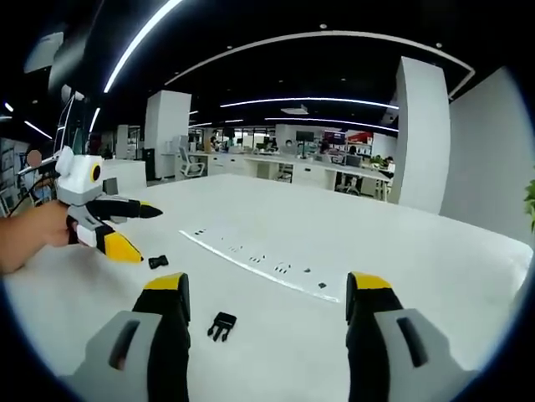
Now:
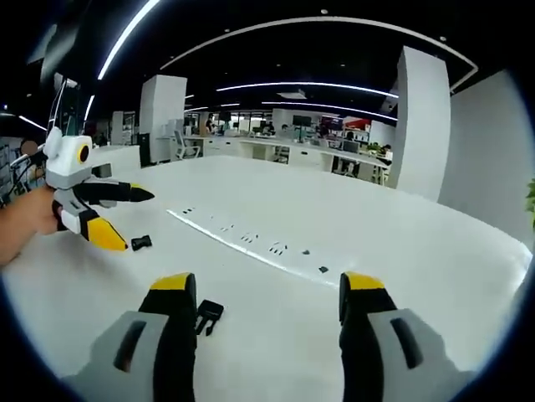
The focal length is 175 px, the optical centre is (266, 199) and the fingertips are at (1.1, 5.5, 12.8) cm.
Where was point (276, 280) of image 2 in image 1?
[282, 296]
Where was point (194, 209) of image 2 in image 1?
[205, 231]
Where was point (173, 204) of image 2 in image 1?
[184, 225]
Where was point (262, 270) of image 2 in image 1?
[269, 288]
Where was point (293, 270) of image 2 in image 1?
[297, 286]
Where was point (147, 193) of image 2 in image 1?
[156, 210]
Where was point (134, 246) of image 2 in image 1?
[151, 265]
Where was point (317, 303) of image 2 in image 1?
[321, 318]
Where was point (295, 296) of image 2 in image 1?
[298, 308]
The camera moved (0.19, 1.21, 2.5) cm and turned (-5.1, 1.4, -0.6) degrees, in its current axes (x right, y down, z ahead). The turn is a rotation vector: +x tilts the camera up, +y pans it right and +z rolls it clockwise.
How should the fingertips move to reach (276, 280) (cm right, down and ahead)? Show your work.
Same point in image 1: (282, 296)
Lens distortion: too large to triangulate
Depth by eye ≈ 16.2 cm
Right of the camera ≈ 1.0 cm
Down from the camera ≈ 8.1 cm
From the fingertips = (right, down, depth) - fingertips = (1.0, 8.1, 16.2) - (1.1, 5.5, 12.8) = (-0.1, 2.6, 3.4) cm
Between the fingers? no
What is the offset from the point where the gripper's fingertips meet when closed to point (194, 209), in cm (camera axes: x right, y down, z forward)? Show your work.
Same point in image 1: (205, 231)
Lens distortion: small
With the camera's turn undone = (205, 231) rotated by (5.1, -1.4, 0.6) degrees = (201, 215)
Shift in x = 201 - 194 = 7 px, too small to triangulate
Depth by eye ≈ 29.2 cm
Right of the camera ≈ -12.8 cm
Down from the camera ≈ 1.9 cm
From the fingertips = (right, down, depth) - fingertips = (-12.8, 1.9, 29.2) - (1.1, 5.5, 12.8) = (-13.9, -3.6, 16.4) cm
Between the fingers? no
